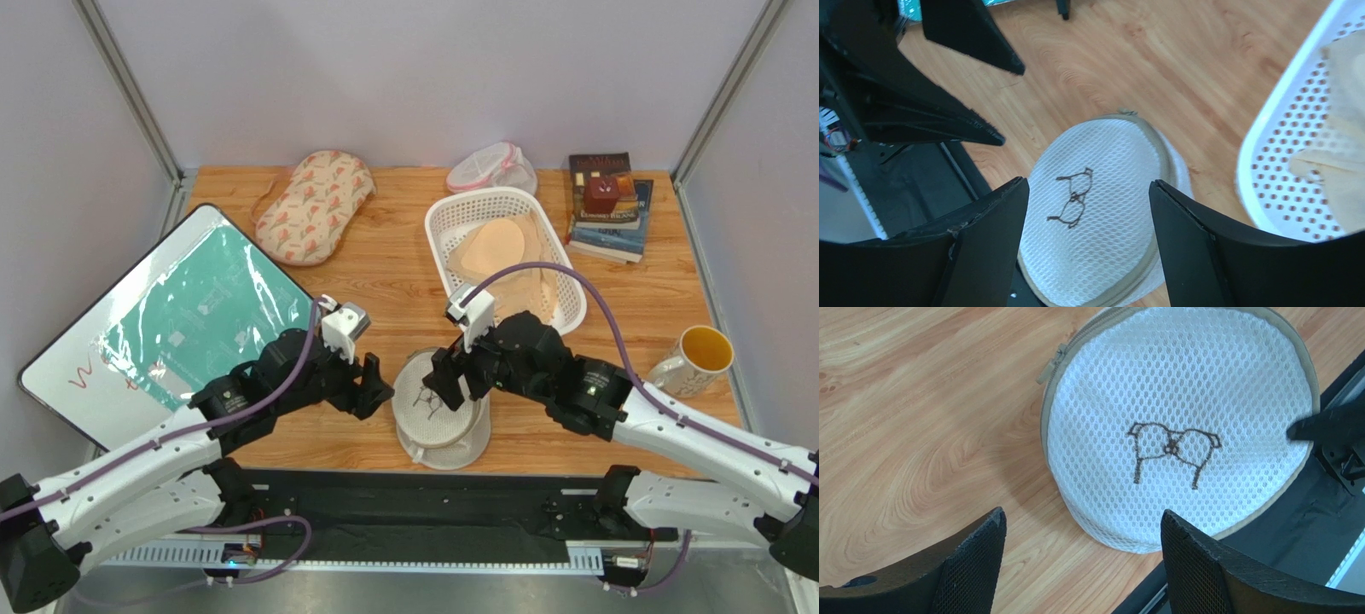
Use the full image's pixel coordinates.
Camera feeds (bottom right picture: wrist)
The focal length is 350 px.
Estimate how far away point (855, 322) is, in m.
0.26
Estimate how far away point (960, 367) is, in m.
0.28
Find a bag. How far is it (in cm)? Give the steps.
Pixel: (1175, 413)
Edges: (1051, 470), (1309, 355)
Size in pixels = √((1309 − 1051)² + (470 − 355)²) = 282 px
Actual size ≈ 15.9 cm
Distance = focal length × actual size / size in pixels = 350 × 15.9 / 282 = 19.7 cm
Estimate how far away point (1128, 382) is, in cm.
20.3
